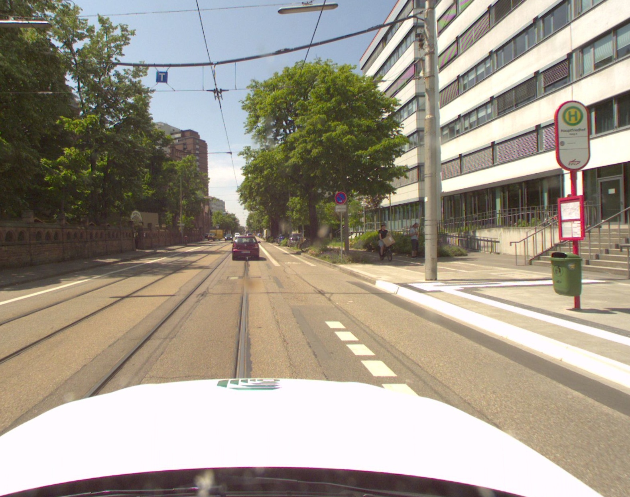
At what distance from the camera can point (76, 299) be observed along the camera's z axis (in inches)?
342

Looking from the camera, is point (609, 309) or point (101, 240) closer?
point (609, 309)

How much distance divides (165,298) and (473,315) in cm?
647

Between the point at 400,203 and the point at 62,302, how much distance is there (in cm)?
3538

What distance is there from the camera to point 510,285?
10.5 m

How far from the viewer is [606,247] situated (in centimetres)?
1434

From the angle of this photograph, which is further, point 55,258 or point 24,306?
point 55,258

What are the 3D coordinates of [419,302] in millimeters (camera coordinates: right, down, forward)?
(2183, 1175, 9234)

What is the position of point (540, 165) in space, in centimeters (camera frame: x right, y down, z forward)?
(1248, -481, 2491)

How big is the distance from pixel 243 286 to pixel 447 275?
637 centimetres

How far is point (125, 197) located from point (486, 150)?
3306 cm

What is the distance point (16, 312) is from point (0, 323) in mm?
926

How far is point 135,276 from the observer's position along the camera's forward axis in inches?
541

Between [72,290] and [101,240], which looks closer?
[72,290]

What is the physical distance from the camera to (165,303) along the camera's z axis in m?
8.19

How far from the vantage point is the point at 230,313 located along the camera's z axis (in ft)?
23.6

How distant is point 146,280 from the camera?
41.3ft

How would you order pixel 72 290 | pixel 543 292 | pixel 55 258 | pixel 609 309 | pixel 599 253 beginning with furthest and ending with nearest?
1. pixel 55 258
2. pixel 599 253
3. pixel 72 290
4. pixel 543 292
5. pixel 609 309

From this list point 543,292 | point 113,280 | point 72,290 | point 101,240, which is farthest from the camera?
point 101,240

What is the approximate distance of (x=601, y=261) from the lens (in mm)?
13412

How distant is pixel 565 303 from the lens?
807 centimetres

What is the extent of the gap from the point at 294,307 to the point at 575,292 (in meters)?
5.89

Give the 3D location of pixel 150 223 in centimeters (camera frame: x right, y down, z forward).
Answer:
(-1897, -281, 4155)
